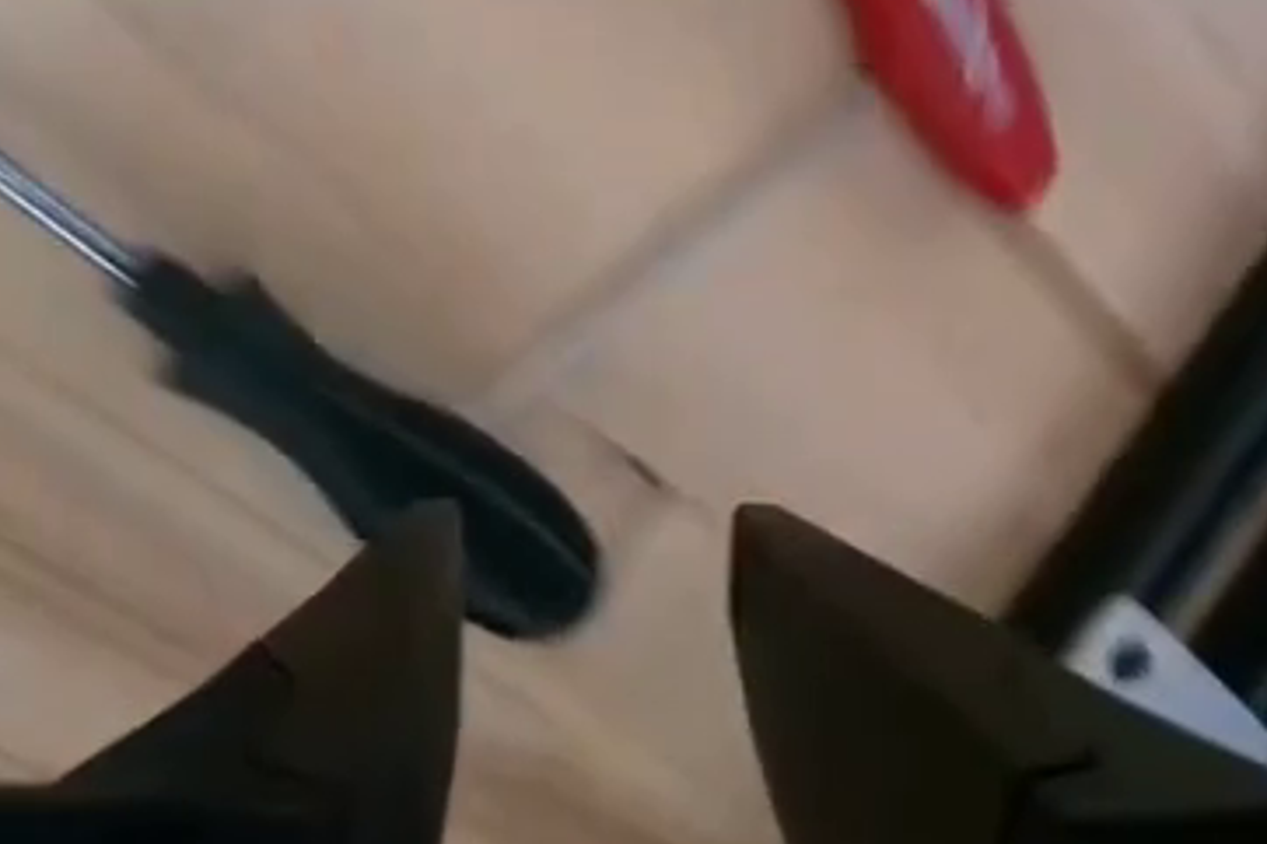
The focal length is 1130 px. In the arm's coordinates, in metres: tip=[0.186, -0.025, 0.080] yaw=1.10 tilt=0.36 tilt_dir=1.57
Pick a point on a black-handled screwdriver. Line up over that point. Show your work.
Black-handled screwdriver: at (372, 443)
Going straight down, the gripper lands at: (418, 391)
Error right in the image ≈ -0.009 m
Error up in the image ≈ -0.007 m
Image right, in the arm's axes = (cos(yaw), sin(yaw)) = (cos(1.10), sin(1.10)) = (0.454, 0.891)
Image up, in the arm's axes = (-sin(yaw), cos(yaw)) = (-0.891, 0.454)
Move = error right × image right + error up × image up = -0.009 × (0.454, 0.891) + (-0.007) × (-0.891, 0.454) = (0.002, -0.011) m
Goal = tip + move = (0.186, -0.025) + (0.002, -0.011) = (0.188, -0.036) m
Distance to move = √(0.002² + (-0.011)²) = 0.011 m
Already lined up (within 0.02 m)? 0.011 < 0.02, so yes
